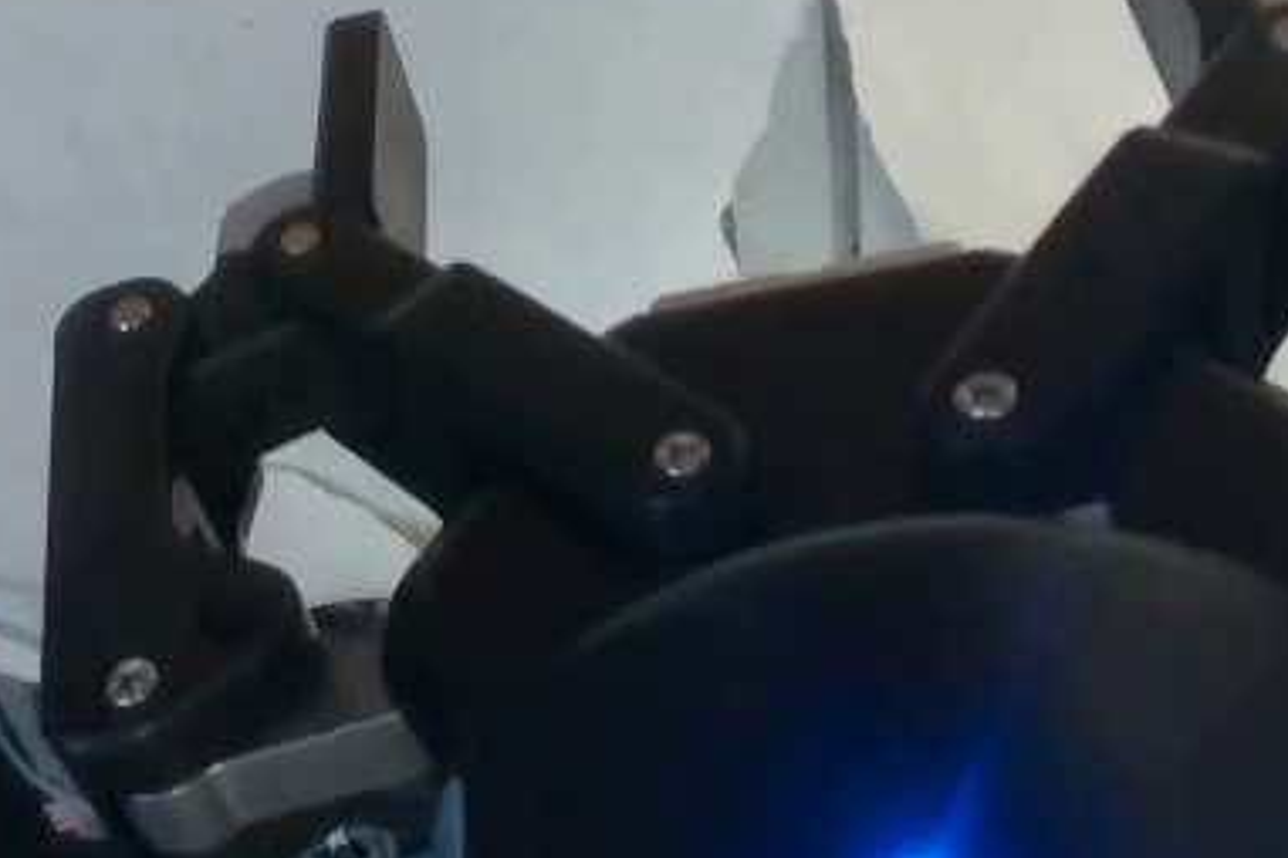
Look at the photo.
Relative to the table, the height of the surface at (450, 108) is 0.000 metres.
